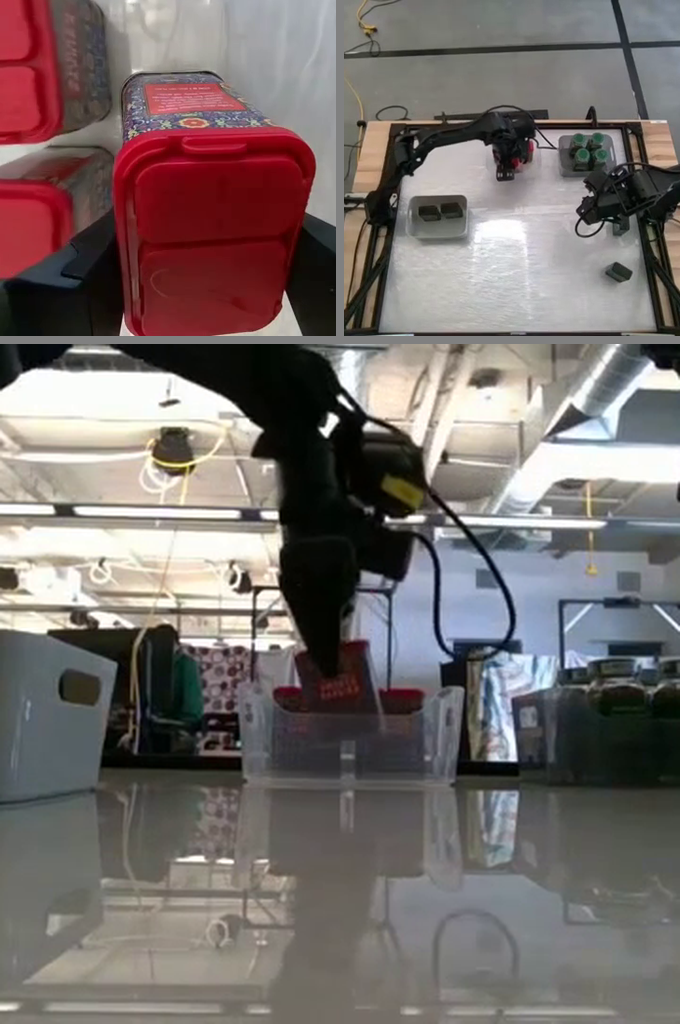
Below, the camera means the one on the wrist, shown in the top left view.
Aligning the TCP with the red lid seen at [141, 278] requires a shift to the left.
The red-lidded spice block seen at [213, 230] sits 4 cm from the gripper's fingertips.
